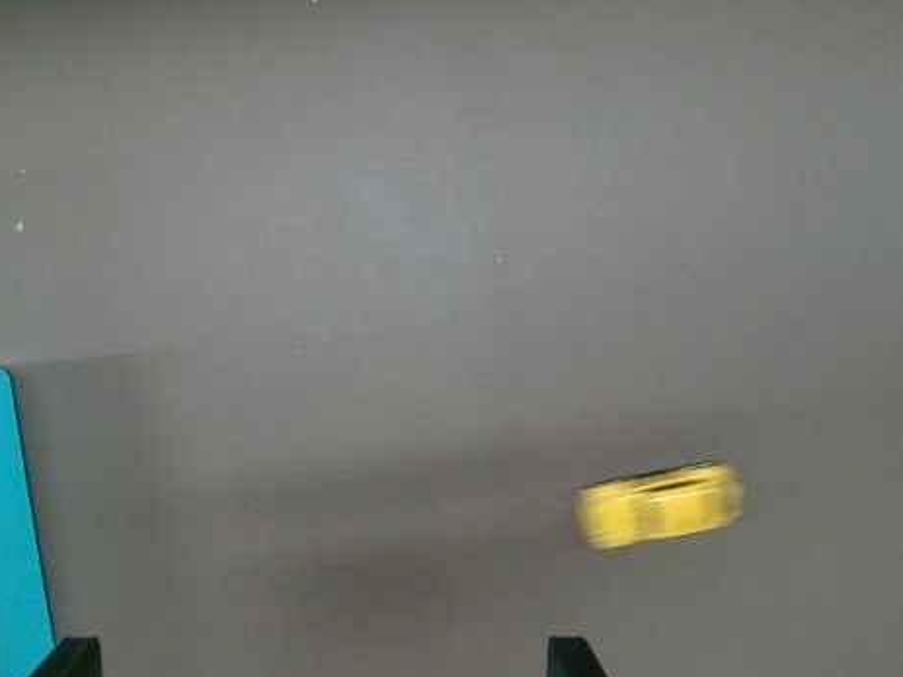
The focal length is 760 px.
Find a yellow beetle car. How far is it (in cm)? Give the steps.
Pixel: (677, 502)
Edges: (577, 520), (742, 490)
Apparent size = sqrt((742 - 577)^2 + (520 - 490)^2) = 168 px
True size ≈ 12.4 cm
Distance = focal length * true size / apparent size = 760 * 12.4 / 168 = 56.1 cm
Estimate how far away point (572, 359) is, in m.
0.568
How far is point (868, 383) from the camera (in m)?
0.557
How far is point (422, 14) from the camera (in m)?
0.554
